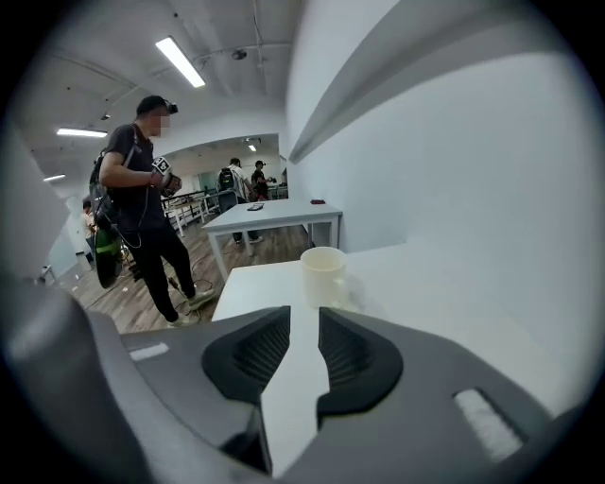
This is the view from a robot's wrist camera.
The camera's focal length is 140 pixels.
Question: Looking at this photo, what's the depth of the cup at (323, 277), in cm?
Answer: Maybe 20.4cm.

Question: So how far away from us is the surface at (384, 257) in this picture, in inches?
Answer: That's 15.1in.

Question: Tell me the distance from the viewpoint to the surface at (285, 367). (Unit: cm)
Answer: 15.0cm from the camera.

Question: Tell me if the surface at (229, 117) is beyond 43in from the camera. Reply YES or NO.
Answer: YES

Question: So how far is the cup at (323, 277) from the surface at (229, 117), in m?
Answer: About 3.853m, straight-line.

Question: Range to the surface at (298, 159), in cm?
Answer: It's 231.3cm away.

